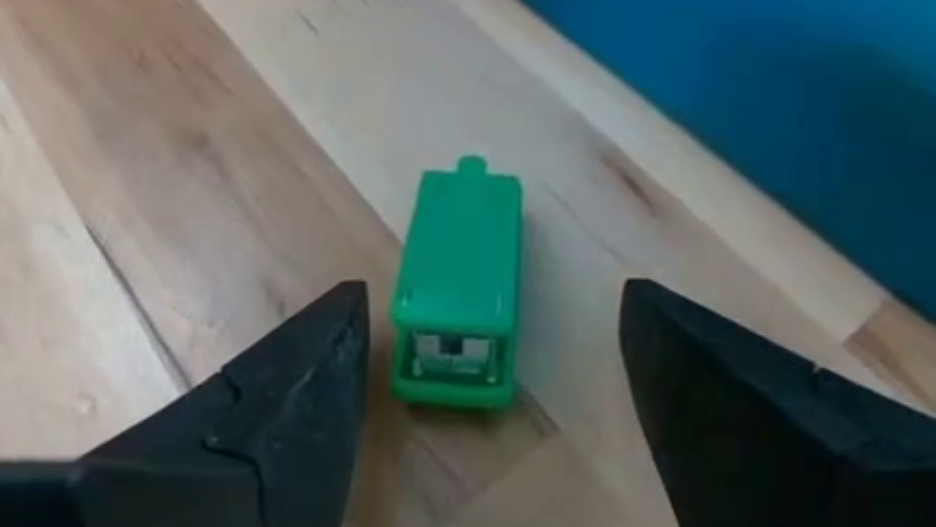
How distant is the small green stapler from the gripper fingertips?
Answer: 1.1 centimeters
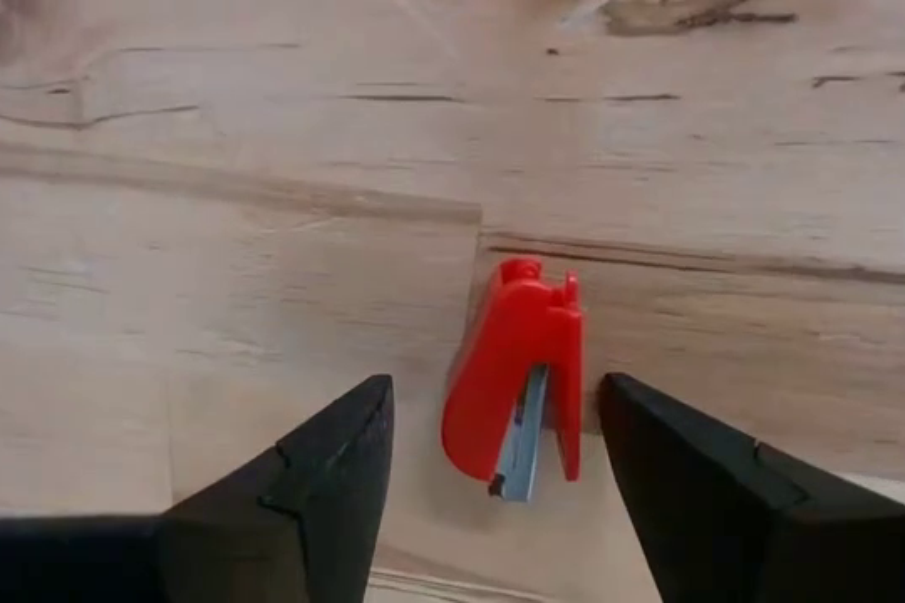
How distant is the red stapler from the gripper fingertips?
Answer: 1.1 centimeters
